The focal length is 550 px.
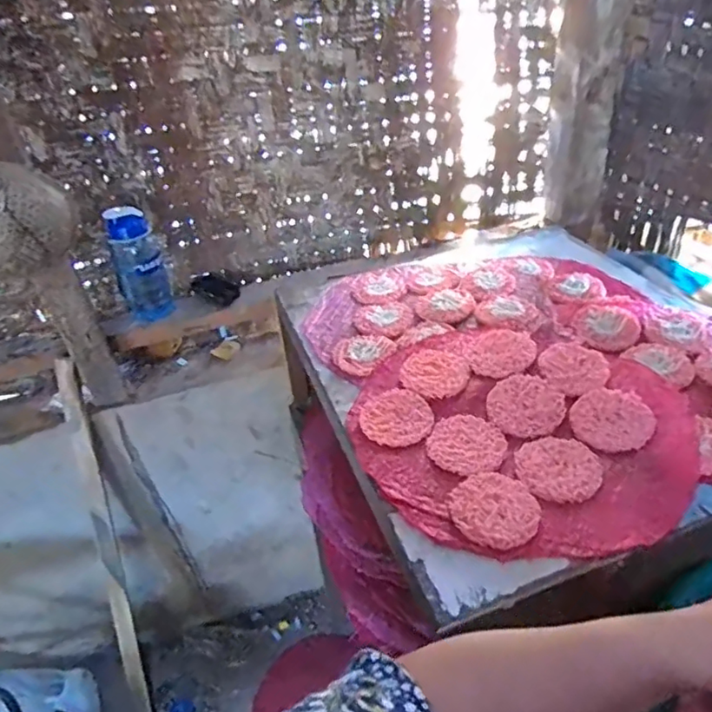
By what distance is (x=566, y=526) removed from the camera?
49.9 cm

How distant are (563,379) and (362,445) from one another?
24.1 centimetres

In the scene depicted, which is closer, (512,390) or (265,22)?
(512,390)

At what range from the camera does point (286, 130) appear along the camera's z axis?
3.459 ft

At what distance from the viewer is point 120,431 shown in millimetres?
1046

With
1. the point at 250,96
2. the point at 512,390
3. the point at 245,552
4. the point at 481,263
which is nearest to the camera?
the point at 512,390

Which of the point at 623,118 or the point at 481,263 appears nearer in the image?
the point at 481,263

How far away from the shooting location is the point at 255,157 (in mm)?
1061

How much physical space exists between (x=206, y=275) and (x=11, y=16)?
49.7 cm

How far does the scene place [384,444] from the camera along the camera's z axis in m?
0.593

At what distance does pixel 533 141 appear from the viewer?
1.165 metres

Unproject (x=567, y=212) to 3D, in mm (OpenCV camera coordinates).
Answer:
(463, -315, 1211)

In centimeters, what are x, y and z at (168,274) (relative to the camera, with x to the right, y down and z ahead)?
(-36.7, -15.9, 109.3)

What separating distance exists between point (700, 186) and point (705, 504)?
68.9 centimetres

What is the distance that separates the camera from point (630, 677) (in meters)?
0.300

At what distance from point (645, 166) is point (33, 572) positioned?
4.847ft

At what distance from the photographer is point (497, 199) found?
1.211 m

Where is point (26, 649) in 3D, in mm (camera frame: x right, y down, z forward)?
(-750, 669, 1261)

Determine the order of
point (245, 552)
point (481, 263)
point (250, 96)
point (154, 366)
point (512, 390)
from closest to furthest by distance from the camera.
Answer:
point (512, 390) → point (481, 263) → point (250, 96) → point (154, 366) → point (245, 552)

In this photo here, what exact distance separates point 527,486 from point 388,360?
245 mm

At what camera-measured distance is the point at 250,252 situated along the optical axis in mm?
1138

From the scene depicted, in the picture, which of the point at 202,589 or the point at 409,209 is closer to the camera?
the point at 409,209

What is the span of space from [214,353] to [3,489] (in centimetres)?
46.1
